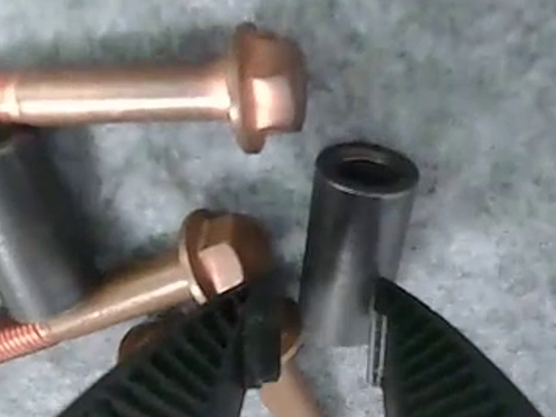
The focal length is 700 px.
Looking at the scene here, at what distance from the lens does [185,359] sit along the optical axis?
108 millimetres

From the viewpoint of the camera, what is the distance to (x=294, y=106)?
0.355 ft

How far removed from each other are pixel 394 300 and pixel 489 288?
3.3 centimetres

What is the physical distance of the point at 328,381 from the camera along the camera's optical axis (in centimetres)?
16.0

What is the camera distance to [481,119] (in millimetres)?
122

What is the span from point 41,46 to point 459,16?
7.0 cm

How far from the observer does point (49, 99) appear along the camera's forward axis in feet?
0.380

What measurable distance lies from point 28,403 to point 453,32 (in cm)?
12.8

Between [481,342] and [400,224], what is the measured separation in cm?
5.0

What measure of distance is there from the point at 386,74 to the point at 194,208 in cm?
4.5

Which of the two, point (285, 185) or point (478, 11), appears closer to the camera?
point (478, 11)

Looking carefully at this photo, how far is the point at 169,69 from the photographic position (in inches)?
4.41

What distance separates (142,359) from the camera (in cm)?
10.6

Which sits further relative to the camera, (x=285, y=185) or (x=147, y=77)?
(x=285, y=185)

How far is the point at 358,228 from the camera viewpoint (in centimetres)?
11.3

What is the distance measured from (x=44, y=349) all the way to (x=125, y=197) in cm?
3.9

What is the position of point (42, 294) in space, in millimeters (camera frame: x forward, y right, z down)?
(131, -42, 15)

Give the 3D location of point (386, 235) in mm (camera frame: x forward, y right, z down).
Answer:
(115, 18, 4)

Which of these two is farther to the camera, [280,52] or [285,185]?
[285,185]

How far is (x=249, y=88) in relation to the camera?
0.347ft

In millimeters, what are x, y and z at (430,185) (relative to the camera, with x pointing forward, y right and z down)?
(130, 29, -4)
